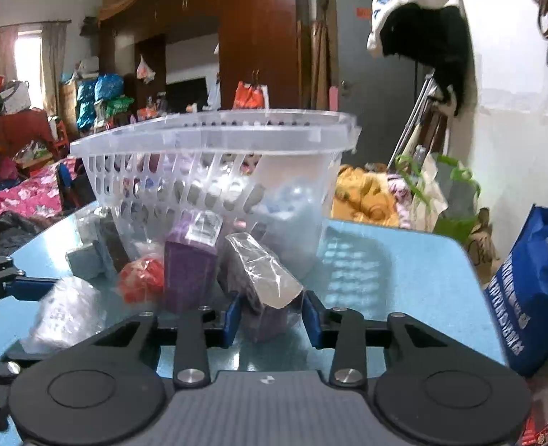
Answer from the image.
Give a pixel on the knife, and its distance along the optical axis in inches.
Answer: I don't see a knife.
